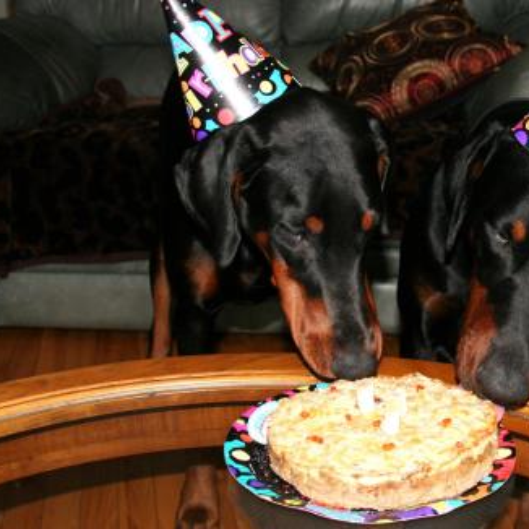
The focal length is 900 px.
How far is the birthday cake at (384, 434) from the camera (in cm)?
81.8
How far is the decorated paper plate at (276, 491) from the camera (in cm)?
81.2
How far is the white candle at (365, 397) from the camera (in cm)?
88.0
